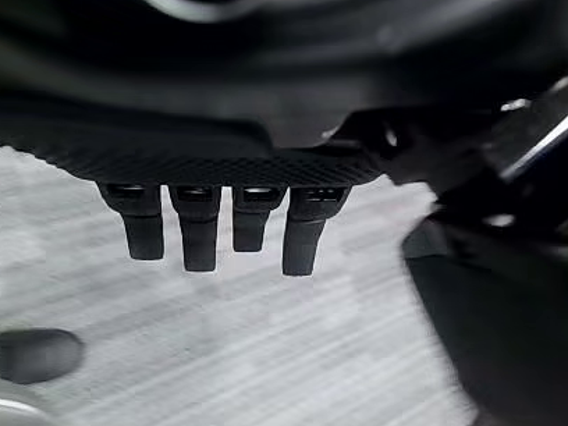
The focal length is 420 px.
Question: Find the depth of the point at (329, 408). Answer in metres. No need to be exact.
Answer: 0.70

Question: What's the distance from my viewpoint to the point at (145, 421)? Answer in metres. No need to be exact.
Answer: 0.53

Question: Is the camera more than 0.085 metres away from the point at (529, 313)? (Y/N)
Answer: N.

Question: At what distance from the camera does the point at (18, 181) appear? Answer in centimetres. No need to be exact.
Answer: 50

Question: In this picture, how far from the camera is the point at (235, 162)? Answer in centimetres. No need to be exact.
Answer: 8

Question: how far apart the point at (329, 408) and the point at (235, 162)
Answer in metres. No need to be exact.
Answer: 0.71

